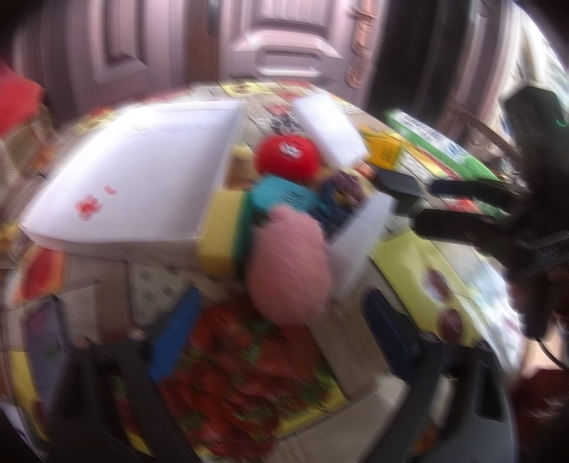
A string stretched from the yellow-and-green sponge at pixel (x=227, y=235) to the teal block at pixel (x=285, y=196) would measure 7.0 cm.
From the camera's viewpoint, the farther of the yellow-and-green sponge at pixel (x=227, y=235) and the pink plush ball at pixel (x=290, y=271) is the yellow-and-green sponge.
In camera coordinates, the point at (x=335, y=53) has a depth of 74.6 cm.
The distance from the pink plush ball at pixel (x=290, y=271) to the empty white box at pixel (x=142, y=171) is 24.0 cm.
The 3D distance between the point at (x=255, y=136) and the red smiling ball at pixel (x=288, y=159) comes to 15.3 cm.
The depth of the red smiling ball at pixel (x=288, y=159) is 19.7 cm.
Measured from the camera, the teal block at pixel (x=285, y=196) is 18.8 cm away.
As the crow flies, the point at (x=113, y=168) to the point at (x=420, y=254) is 40.9 cm.
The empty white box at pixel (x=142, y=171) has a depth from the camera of 23.3 cm.
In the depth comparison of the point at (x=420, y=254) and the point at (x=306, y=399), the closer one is the point at (x=306, y=399).
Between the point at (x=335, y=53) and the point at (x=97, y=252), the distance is 112.6 cm.
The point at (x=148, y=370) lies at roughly 5.3 cm from the camera.
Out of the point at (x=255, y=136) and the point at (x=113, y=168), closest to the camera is the point at (x=113, y=168).
